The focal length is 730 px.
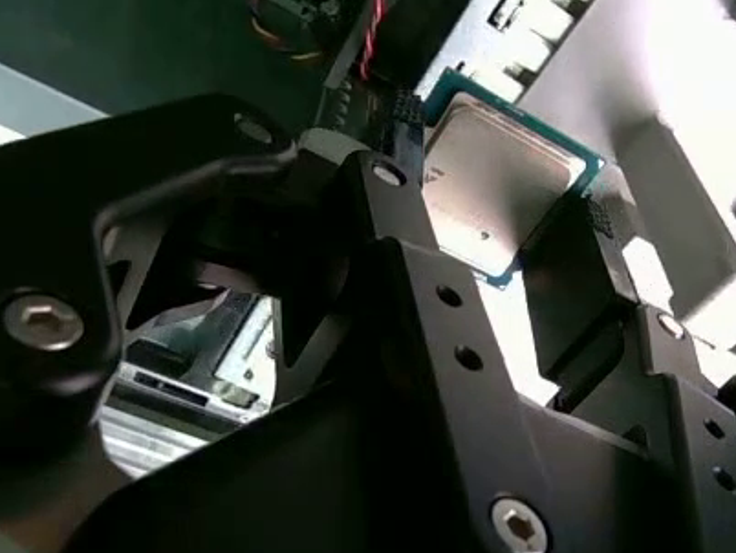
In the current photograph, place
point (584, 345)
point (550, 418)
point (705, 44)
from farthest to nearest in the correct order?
point (705, 44), point (584, 345), point (550, 418)

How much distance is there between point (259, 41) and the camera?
1.010 ft

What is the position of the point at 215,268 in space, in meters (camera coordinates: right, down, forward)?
(-0.022, -0.001, 0.109)

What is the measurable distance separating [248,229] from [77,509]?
5.4 centimetres

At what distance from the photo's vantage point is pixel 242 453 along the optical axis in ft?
0.229

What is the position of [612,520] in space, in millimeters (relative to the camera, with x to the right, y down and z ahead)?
(29, 29, 82)

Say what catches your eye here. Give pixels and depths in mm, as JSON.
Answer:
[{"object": "cpu", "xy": [497, 187], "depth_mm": 152}]

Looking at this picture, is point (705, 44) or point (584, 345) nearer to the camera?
point (584, 345)

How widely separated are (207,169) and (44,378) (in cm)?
4.3

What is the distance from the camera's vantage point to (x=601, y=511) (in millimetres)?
82

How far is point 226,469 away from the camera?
0.068m

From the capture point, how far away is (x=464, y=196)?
0.153 metres

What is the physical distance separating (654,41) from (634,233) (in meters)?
0.094

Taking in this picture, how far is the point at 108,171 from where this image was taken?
90mm

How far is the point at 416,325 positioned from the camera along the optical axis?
0.084 metres

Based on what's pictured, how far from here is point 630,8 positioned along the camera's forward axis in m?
0.332

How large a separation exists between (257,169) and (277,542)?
0.192ft

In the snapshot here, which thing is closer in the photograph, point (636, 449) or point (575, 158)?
point (636, 449)
